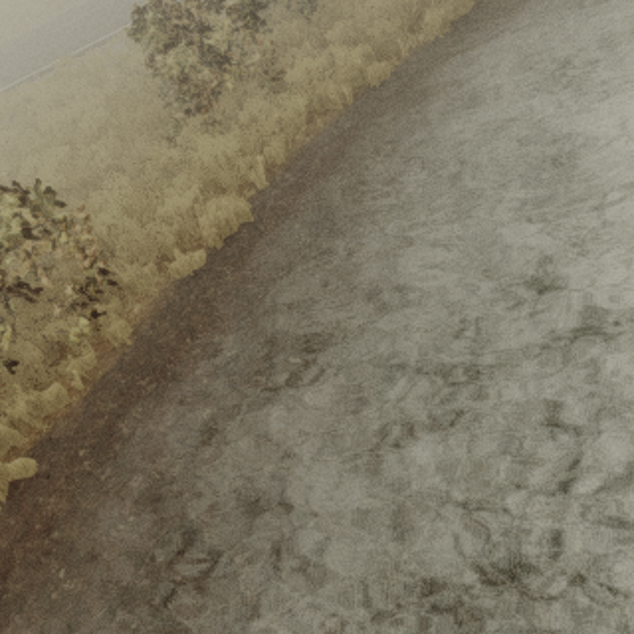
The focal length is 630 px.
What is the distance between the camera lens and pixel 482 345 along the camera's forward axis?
17.6 feet

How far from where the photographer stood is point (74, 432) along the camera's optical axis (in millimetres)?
6082

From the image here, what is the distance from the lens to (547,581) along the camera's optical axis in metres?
3.83

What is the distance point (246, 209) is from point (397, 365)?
10.8 ft

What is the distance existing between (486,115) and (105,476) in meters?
6.03

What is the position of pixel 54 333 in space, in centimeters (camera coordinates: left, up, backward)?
(291, -20, -678)

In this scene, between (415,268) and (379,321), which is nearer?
(379,321)

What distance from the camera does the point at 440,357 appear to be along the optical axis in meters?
5.39

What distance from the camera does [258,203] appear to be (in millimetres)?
8251

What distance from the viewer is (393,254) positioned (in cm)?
660

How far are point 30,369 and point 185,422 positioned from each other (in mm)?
2074

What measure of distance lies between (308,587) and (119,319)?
3996mm

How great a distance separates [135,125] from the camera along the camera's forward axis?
11.0m

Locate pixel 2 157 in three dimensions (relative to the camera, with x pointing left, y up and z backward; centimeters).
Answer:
(660, 330, -1304)

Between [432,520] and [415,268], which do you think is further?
[415,268]

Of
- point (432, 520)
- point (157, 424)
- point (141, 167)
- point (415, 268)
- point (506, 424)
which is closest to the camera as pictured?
point (432, 520)

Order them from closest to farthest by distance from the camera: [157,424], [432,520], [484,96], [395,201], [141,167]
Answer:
[432,520] < [157,424] < [395,201] < [484,96] < [141,167]

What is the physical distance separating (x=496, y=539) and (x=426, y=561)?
464mm

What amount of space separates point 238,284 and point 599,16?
5999 mm

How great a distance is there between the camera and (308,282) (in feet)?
22.0

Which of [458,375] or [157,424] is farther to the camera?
[157,424]

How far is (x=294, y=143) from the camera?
914 centimetres

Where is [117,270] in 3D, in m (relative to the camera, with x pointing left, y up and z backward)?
(2.40, 0.53, -7.45)
